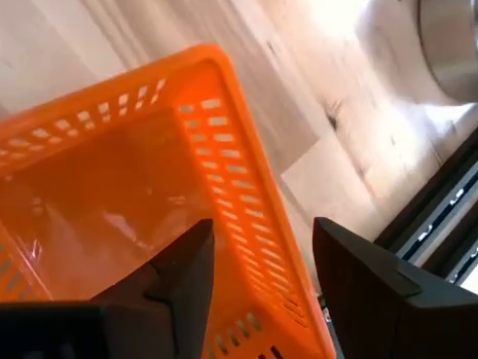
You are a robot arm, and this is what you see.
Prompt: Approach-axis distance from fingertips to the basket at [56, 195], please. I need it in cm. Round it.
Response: 3 centimetres.

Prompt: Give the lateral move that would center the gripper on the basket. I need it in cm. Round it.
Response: Left: 9 centimetres.

